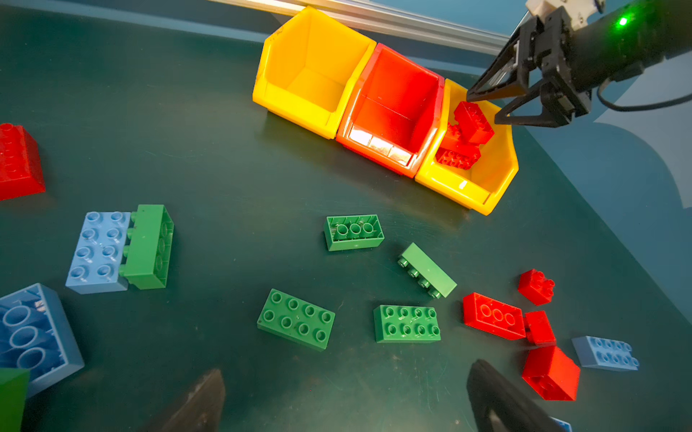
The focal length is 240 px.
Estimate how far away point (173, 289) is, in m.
0.217
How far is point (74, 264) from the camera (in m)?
0.189
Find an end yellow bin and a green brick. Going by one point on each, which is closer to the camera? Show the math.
End yellow bin: at (315, 54), depth ~ 40.1 cm
Green brick: at (292, 318), depth ~ 21.6 cm
Depths: 21.6 < 40.1
Answer: green brick
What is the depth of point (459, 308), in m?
0.294
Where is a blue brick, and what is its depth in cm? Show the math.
Pixel: (94, 269)
Edge pixels: (96, 292), (99, 212)
Size in the image = sqrt((99 - 96)**2 + (292 - 212)**2) = 80 px
Real size ~ 6.3 cm
Distance from the camera = focal length * real size / size in the image = 240 * 6.3 / 80 = 18.9 cm
